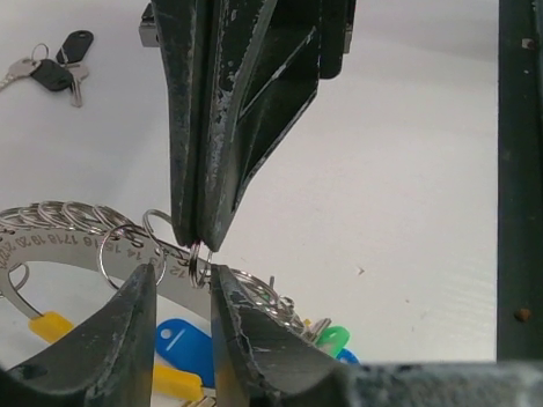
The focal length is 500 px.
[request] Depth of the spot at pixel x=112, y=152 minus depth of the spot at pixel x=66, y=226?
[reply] 173 millimetres
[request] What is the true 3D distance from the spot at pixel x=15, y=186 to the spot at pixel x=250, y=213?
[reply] 148 millimetres
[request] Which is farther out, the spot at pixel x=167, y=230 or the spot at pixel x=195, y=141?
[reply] the spot at pixel x=167, y=230
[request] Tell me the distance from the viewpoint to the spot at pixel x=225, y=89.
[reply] 131 millimetres
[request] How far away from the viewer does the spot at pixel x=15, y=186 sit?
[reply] 293 millimetres
